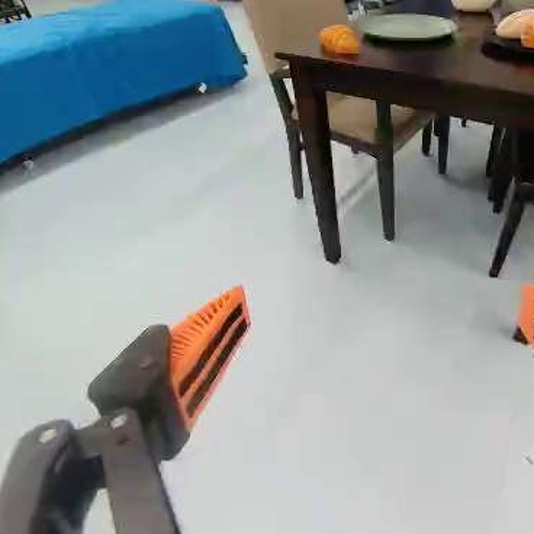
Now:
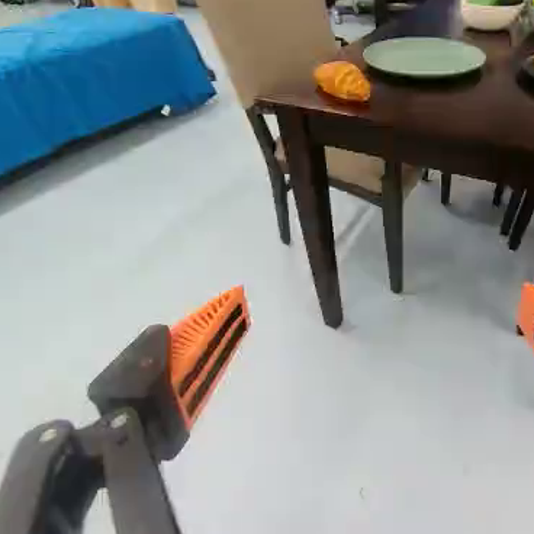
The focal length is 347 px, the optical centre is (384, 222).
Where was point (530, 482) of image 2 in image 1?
[479, 379]
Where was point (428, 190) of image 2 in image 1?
[428, 163]
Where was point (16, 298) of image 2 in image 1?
[75, 228]
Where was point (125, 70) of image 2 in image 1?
[170, 49]
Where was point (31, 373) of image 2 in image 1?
[86, 281]
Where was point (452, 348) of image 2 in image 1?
[429, 282]
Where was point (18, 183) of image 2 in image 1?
[75, 143]
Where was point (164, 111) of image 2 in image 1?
[201, 88]
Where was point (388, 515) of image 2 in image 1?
[360, 391]
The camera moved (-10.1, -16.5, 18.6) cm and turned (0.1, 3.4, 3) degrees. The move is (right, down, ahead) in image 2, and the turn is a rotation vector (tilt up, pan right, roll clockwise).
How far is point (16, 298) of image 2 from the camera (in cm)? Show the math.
Same point in image 1: (75, 228)
Lens distortion: too large to triangulate
Estimated depth ≈ 114.8 cm
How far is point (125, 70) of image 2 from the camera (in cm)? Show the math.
Same point in image 1: (170, 49)
Lens distortion: small
Without the rotation = (170, 49) rotated by (-0.1, -3.4, -3) degrees = (131, 55)
Shift in y = 55 - 70 = -15 px
Pixels from centre = 55 - 222 = -167 px
Depth = (focal length * move down - pixels from centre * move ahead) / shift = (347 * (-16.5) - (-167) * 18.6) / (-15) = (-5725.5 - (-3106.2)) / (-15) = -2619.3 / (-15) = 174.6 cm
